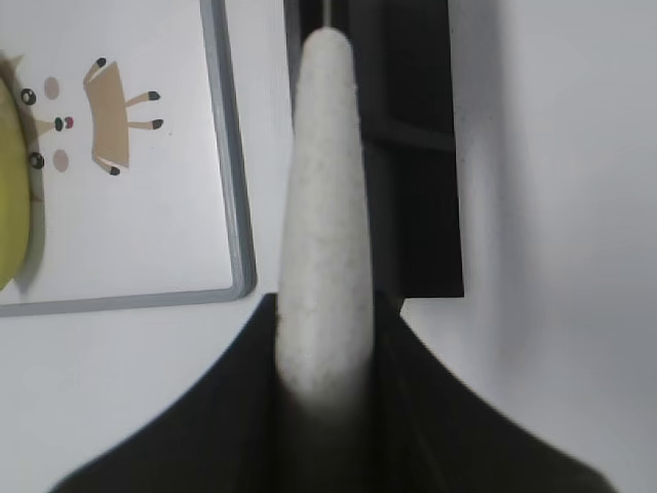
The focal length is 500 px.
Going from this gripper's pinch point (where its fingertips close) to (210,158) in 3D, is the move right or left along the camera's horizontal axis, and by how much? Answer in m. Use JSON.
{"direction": "left", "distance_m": 0.065}

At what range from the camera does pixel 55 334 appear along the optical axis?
31.8 centimetres

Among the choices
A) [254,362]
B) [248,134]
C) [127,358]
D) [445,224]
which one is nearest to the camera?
[254,362]

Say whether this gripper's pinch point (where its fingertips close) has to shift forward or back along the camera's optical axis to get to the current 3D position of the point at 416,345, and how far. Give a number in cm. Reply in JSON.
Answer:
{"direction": "back", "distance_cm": 2.9}

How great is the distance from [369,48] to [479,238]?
0.127m

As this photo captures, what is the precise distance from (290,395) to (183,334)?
0.756ft

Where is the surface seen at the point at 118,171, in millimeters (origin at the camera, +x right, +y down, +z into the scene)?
(-122, -33, 293)

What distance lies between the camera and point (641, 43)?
234mm

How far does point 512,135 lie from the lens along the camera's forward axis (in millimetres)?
249

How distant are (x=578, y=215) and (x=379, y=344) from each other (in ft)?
0.627

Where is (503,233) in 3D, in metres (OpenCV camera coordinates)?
(0.087, 0.003, 0.254)

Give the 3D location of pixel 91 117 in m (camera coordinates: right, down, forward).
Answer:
(-0.138, -0.064, 0.294)

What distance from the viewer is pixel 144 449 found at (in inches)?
2.50

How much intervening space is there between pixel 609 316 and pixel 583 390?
3.9cm

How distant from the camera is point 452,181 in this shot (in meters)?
0.255

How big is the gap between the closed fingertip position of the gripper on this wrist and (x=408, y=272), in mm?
148

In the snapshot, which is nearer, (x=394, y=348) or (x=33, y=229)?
(x=394, y=348)

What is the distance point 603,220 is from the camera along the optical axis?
0.243 metres

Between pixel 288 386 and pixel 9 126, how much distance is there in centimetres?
28.2

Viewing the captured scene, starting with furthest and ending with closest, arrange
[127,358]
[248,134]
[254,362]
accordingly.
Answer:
[127,358] → [248,134] → [254,362]

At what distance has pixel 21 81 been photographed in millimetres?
303

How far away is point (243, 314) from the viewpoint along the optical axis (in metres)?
0.289

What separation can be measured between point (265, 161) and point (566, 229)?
159mm

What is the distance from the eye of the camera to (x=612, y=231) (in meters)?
0.243

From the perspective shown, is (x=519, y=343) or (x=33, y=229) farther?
(x=33, y=229)

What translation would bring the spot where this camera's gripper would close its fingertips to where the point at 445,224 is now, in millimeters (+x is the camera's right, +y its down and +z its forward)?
(60, -27, 136)

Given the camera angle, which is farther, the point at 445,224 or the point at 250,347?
the point at 445,224
